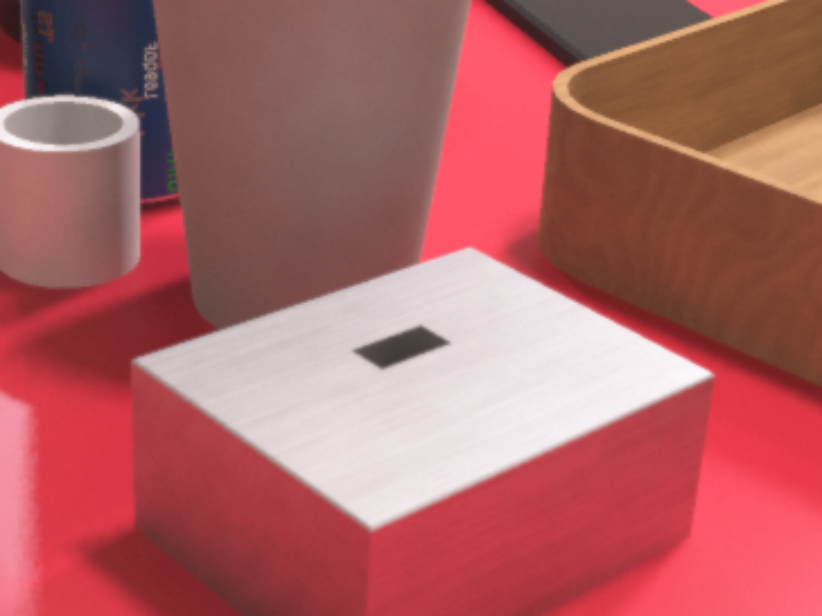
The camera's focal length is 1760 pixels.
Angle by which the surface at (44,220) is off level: 89°
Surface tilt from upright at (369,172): 7°
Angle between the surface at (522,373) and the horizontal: 0°
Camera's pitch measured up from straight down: 63°
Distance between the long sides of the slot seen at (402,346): 9 millimetres
